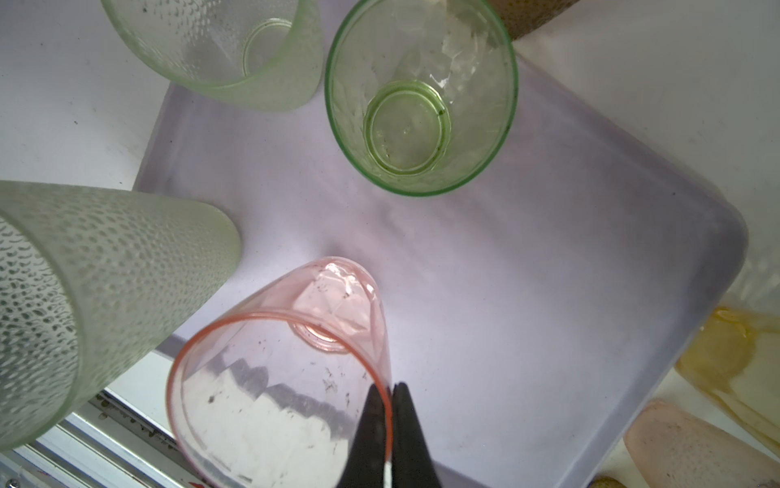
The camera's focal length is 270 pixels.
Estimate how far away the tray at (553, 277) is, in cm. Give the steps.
Physical size: about 38.6 cm
Edges: (155, 128), (684, 346)
Apparent size = sqrt((684 - 155)^2 + (346 - 128)^2) = 572 px
Depth = focal length * physical size / apparent size = 270 * 38.6 / 572 = 18.2 cm
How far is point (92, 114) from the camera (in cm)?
17.5
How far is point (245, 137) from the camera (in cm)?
17.6
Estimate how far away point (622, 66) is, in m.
0.18
